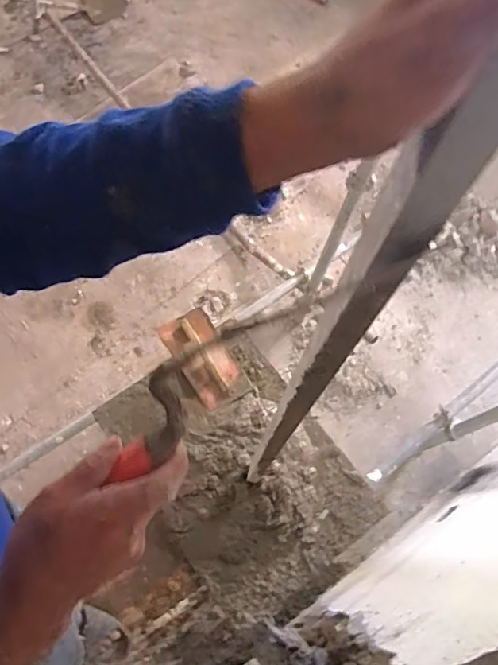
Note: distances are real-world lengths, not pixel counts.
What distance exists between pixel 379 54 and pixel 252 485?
46.99 inches

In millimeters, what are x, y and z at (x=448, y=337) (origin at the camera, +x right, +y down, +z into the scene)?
(916, 36, 2492)

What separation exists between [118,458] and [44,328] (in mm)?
2095

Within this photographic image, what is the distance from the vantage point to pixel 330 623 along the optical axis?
1.666m

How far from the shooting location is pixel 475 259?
262.8 centimetres

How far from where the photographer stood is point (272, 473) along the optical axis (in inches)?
50.81

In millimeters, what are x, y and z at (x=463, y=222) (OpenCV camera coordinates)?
(1061, -546, 2723)

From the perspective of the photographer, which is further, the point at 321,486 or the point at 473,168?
the point at 321,486

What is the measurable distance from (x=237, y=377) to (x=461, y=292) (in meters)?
1.585

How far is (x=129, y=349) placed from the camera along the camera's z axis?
7.606 ft

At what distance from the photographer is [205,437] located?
4.404 feet

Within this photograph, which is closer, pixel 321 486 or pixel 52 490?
pixel 52 490

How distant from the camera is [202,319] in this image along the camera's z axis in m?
1.490

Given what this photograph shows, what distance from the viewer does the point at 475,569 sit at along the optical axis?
128.8 centimetres

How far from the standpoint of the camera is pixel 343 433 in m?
2.305

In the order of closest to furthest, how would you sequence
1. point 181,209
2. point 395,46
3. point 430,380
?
point 395,46 < point 181,209 < point 430,380

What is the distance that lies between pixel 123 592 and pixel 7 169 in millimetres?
1191

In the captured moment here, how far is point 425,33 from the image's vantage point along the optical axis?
0.596 ft

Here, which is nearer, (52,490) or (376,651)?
(52,490)

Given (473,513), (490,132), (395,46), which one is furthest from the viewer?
(473,513)

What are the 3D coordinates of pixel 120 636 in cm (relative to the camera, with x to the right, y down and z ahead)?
(-31.4, 72.9, 114.3)

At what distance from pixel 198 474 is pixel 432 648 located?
634 mm

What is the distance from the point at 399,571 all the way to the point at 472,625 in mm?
642
